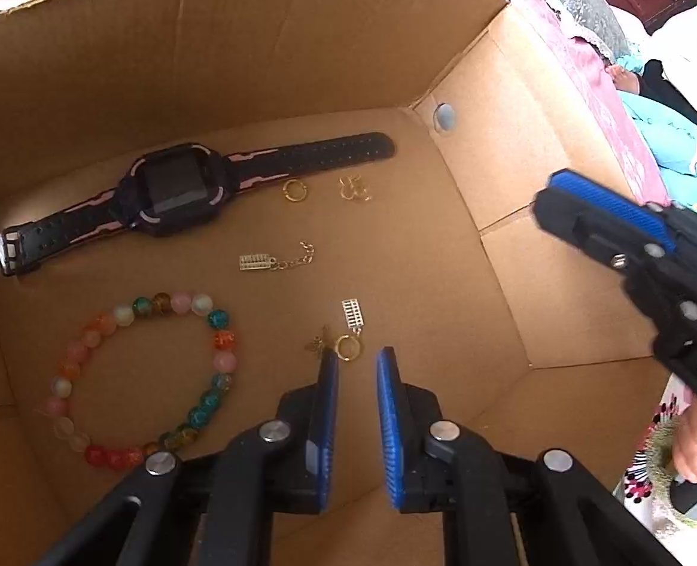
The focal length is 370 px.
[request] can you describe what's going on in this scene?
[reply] a gripper with blue-lined jaws is reaching into an open cardboard box. inside are a dark watch with pink accents, a colorful beaded bracelet and a few small gold and silver-toned trinkets. beyond the box you can see some bright fabric and part of a person.
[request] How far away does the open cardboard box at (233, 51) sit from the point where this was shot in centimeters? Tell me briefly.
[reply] 12.5 centimeters from the camera.
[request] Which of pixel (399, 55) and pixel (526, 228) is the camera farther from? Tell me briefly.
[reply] Pixel (526, 228), by depth.
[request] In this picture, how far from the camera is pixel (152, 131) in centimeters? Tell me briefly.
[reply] Estimated at 14.7 centimeters.
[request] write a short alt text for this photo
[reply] a black gripper with blue pads reaches into a cardboard box holding a watch, a beaded bracelet and small pieces of jewelry.
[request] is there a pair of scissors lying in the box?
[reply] no, there aren't any scissors in the box.
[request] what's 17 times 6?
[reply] it's 102
